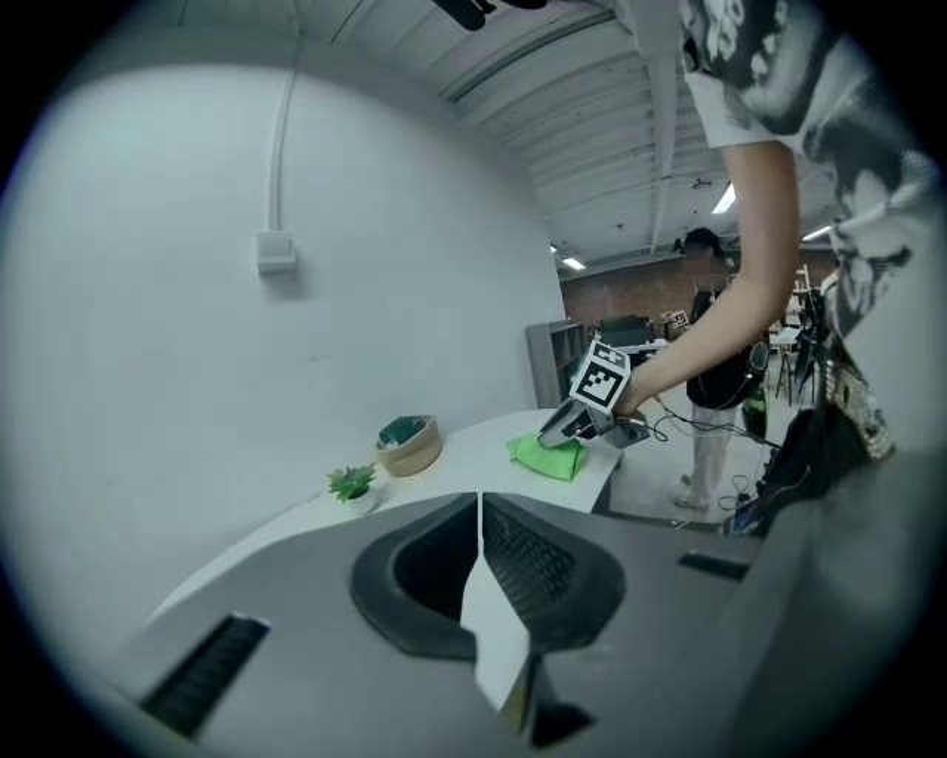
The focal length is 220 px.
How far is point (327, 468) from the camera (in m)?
0.473
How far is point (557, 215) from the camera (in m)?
2.688
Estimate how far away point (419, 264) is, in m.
0.707
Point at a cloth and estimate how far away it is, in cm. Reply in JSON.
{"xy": [543, 456], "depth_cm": 39.8}
